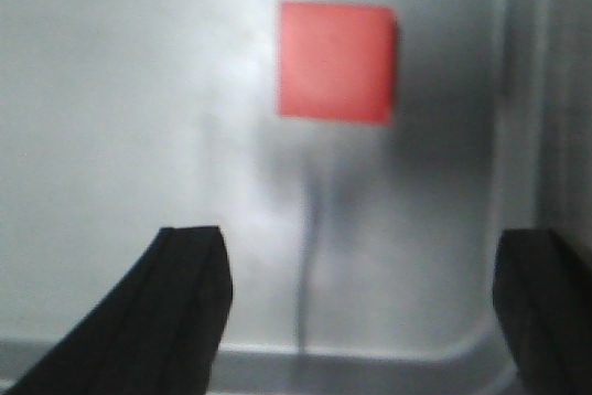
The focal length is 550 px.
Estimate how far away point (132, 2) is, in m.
0.20
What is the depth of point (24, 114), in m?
0.21
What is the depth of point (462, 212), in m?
0.21
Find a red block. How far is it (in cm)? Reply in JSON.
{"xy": [336, 46], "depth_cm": 16.9}
